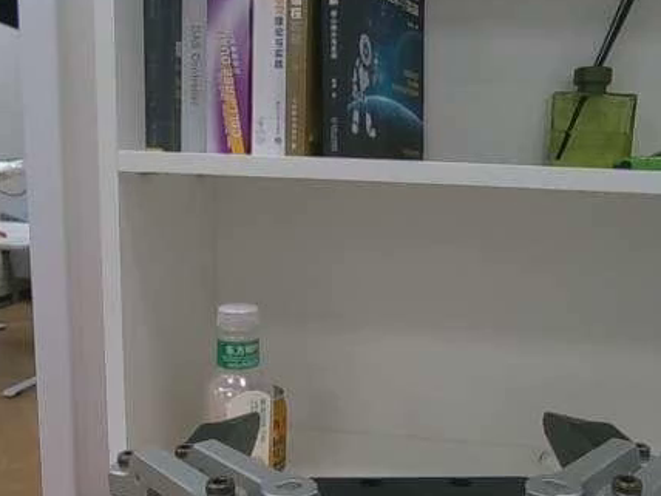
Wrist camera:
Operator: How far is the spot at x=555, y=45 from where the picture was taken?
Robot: Approximately 69.3 centimeters
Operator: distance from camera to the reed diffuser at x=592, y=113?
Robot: Approximately 65.9 centimeters
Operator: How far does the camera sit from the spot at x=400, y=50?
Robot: Approximately 66.2 centimeters
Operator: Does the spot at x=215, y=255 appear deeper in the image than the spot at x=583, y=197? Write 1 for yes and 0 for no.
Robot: 1
